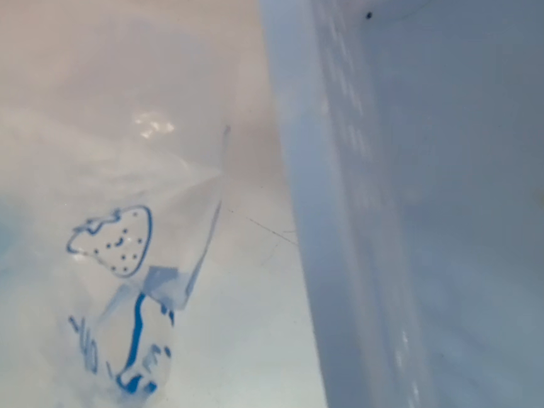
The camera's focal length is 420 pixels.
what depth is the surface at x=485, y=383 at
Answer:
The camera sees the surface at x=485, y=383 at a depth of 0.160 m.
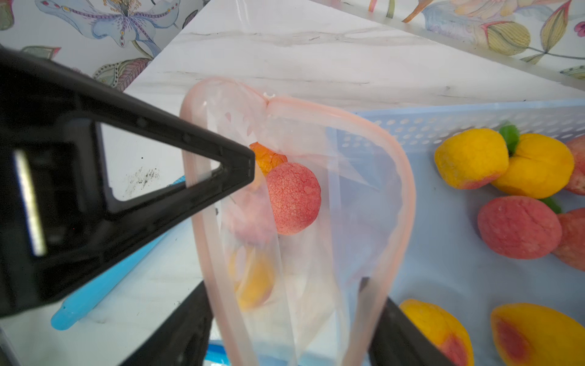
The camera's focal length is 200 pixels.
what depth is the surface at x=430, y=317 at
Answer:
The camera sees the surface at x=430, y=317 at a depth of 0.187 m.
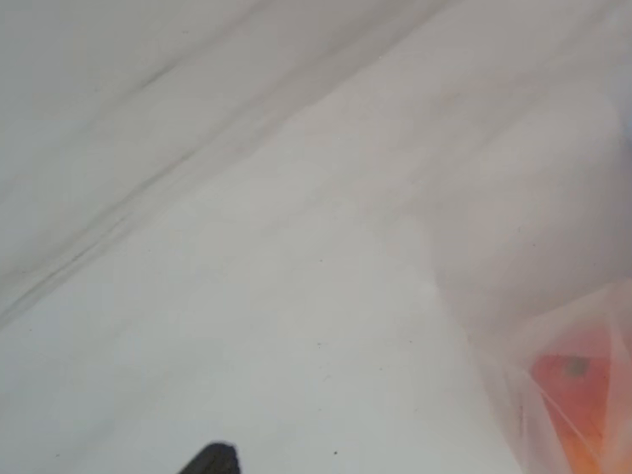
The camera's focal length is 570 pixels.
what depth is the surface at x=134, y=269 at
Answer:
The camera sees the surface at x=134, y=269 at a depth of 0.251 m.
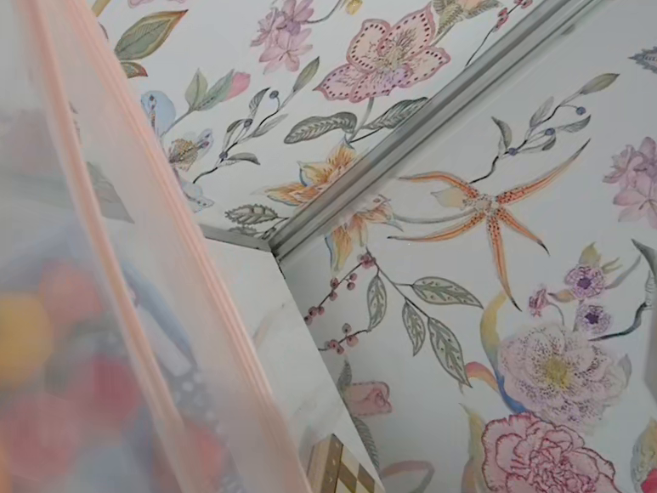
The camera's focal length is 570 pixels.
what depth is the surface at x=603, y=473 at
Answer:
The camera sees the surface at x=603, y=473 at a depth of 0.734 m.
